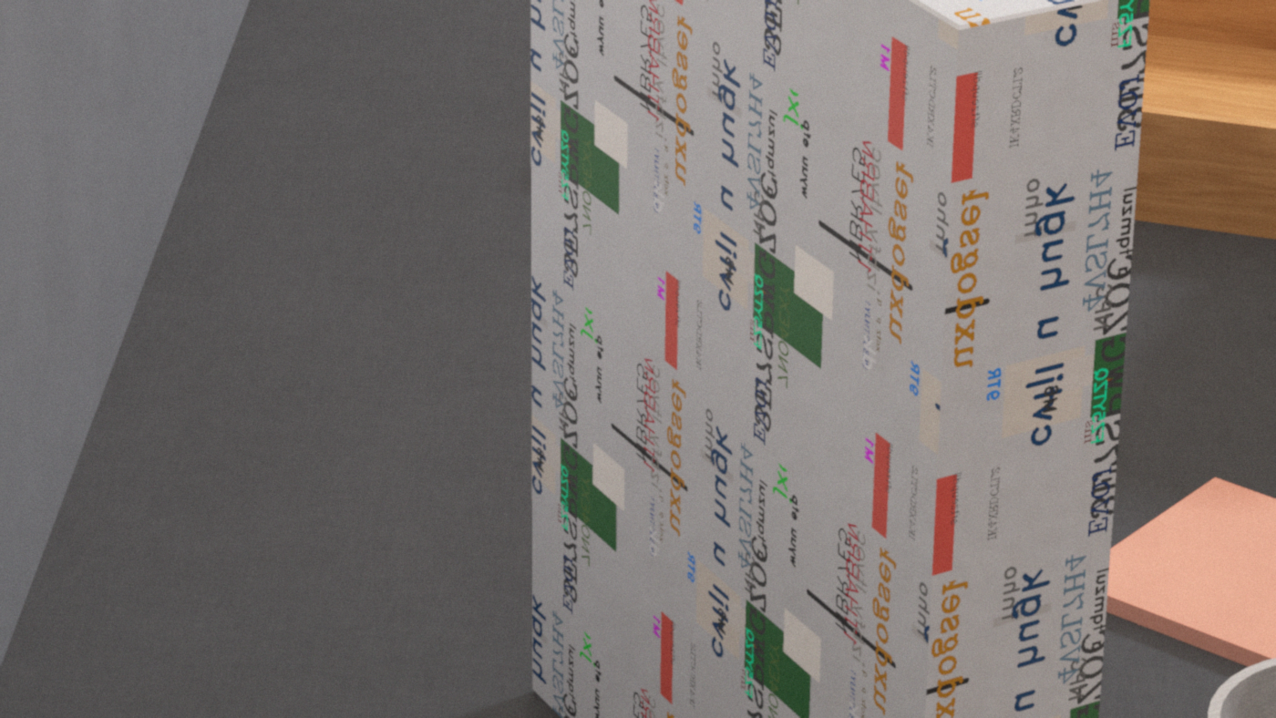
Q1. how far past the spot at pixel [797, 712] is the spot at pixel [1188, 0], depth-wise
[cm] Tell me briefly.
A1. The gap is 60 cm.

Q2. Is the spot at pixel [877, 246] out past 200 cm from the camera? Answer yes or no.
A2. no

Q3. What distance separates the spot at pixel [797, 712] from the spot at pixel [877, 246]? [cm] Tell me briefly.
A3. About 15 cm.

